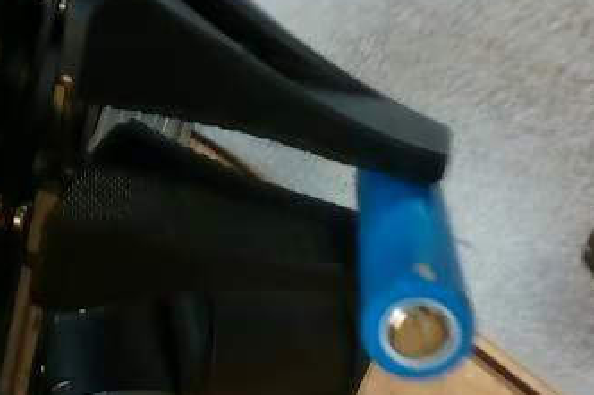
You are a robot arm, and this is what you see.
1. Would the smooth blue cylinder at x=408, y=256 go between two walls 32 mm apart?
yes
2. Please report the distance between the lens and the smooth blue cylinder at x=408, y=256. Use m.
The smooth blue cylinder at x=408, y=256 sits about 0.184 m away.
